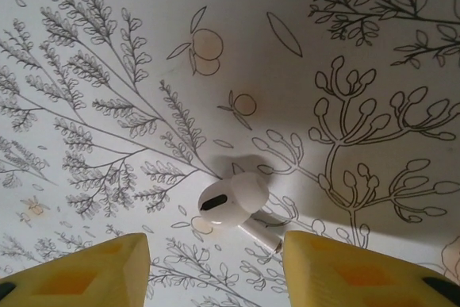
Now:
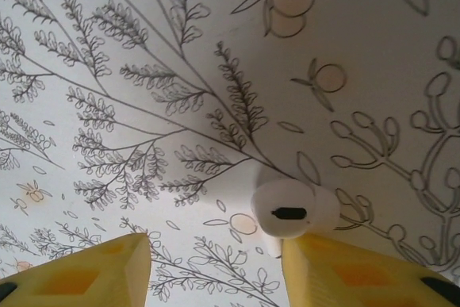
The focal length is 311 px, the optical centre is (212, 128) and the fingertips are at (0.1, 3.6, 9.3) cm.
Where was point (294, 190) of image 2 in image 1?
[235, 194]
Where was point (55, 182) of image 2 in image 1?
[51, 197]
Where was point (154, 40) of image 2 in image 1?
[114, 80]
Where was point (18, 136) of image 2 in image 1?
[19, 159]
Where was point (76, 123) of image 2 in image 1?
[63, 147]
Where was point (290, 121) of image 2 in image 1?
[222, 139]
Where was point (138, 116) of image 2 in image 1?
[110, 139]
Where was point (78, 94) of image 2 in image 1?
[62, 123]
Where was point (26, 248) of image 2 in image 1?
[32, 257]
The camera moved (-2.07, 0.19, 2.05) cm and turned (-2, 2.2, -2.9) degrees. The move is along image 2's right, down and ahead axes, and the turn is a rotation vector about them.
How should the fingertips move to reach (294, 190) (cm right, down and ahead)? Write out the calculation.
Match in image 1: (235, 194)
Lens distortion: small
Corrected for the turn = (235, 194) rotated by (2, -2.2, 2.9) degrees = (220, 183)
Shift in x = 220 - 294 = -74 px
Pixels from centre = 220 - 212 = 8 px
Depth = (focal length · move right - pixels from centre · move ahead) / shift = (311 · (-2.07) - 8 · 2.05) / (-74) = (-643.77 - 16.4) / (-74) = -660.17 / (-74) = 8.9 cm
Right of the camera = (x - centre x) · depth / focal length = (294 - 212) · 8.9 / 311 = 2.3 cm
Down from the camera = (y - centre y) · depth / focal length = (190 - 128) · 8.9 / 311 = 1.8 cm
Offset = (right, down, depth) - fingertips = (2.3, 1.8, 8.9) - (0.1, 3.6, 9.3) = (2.2, -1.8, -0.4) cm
Between the fingers? maybe
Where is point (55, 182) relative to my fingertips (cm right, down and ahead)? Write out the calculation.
Match in image 1: (51, 197)
Lens distortion: small
Corrected for the turn = (51, 197) rotated by (2, -2.2, 2.9) degrees = (34, 178)
Shift in x = 34 - 55 = -21 px
Pixels from centre = 34 - 212 = -178 px
Depth = (focal length · move right - pixels from centre · move ahead) / shift = (311 · (-2.07) - (-178) · 2.05) / (-21) = (-643.77 - (-364.9)) / (-21) = -278.87 / (-21) = 13.3 cm
Right of the camera = (x - centre x) · depth / focal length = (55 - 212) · 13.3 / 311 = -6.7 cm
Down from the camera = (y - centre y) · depth / focal length = (182 - 128) · 13.3 / 311 = 2.3 cm
Offset = (right, down, depth) - fingertips = (-6.7, 2.3, 13.3) - (0.1, 3.6, 9.3) = (-6.8, -1.3, 4.0) cm
Between the fingers? no
